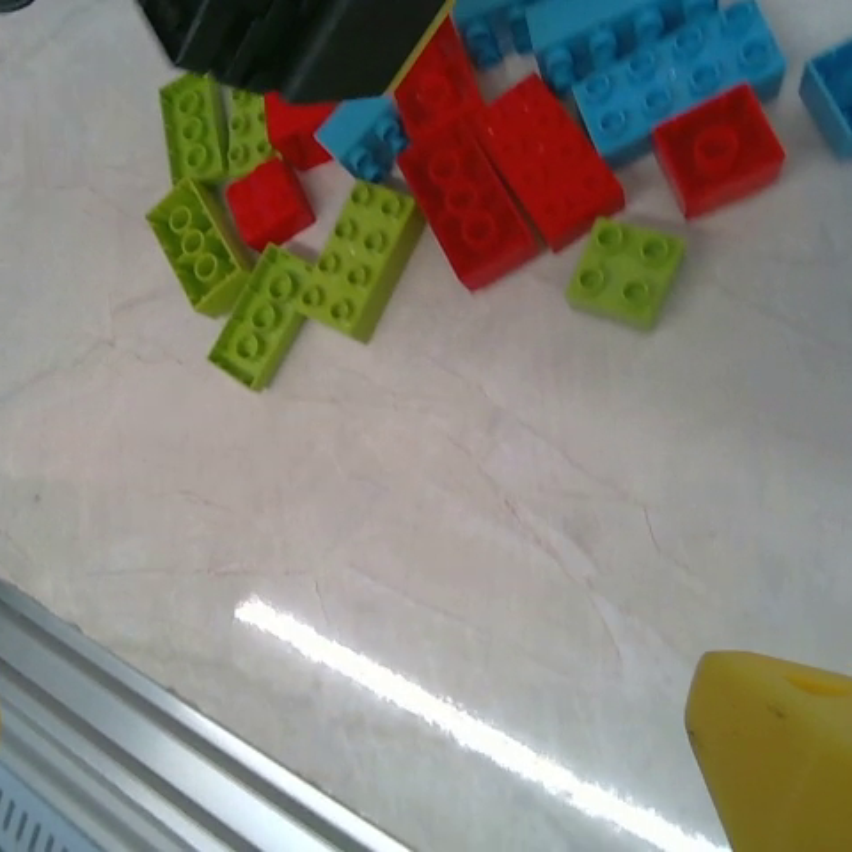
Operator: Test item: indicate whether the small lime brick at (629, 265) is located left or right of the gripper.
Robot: right
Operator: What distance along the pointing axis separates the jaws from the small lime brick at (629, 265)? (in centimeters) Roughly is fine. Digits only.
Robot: 18
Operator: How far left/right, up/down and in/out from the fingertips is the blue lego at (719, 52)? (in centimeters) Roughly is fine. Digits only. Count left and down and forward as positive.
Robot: (-14, -8, 21)
